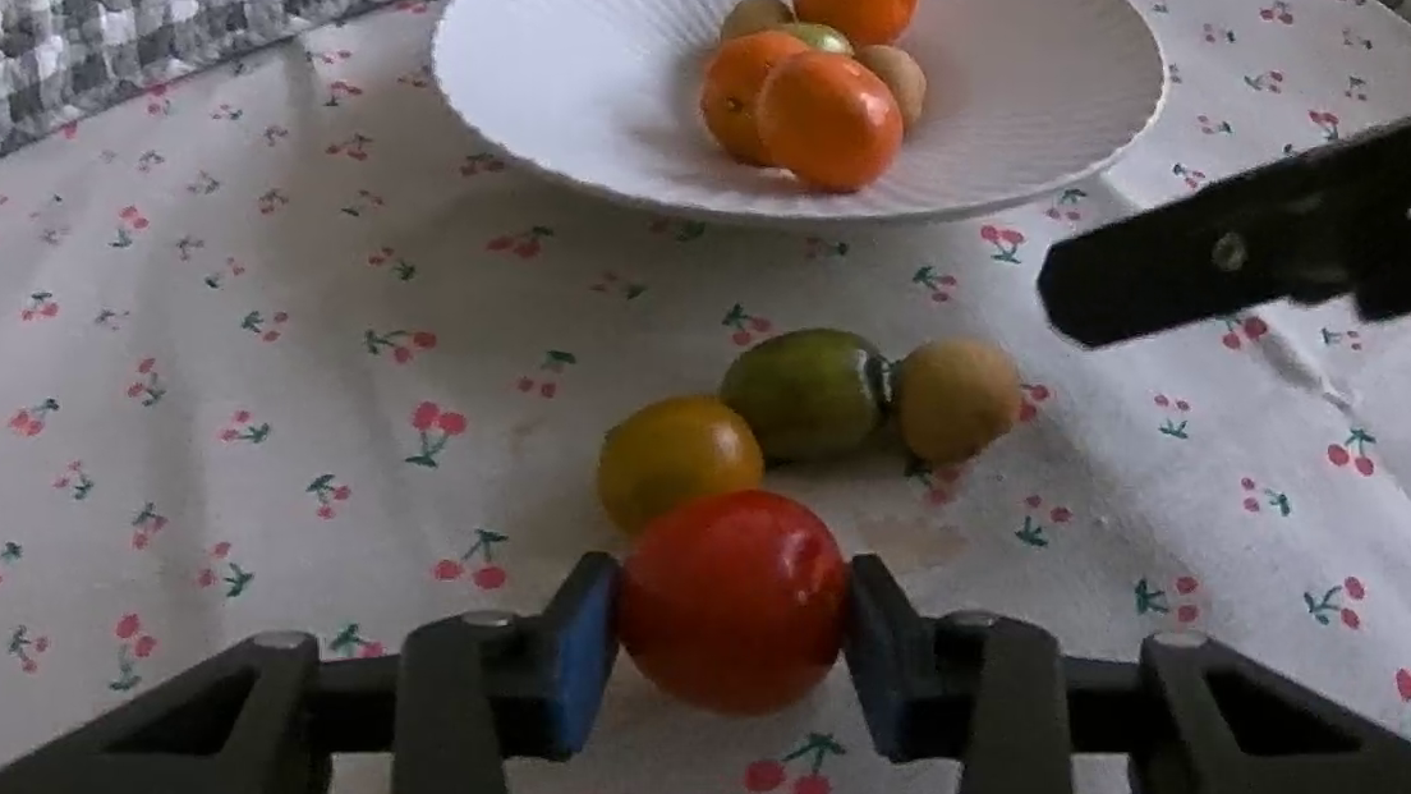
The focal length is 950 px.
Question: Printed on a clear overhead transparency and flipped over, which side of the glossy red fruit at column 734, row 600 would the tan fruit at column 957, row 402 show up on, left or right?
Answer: left

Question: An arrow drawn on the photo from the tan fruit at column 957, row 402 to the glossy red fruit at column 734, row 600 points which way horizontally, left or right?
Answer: left

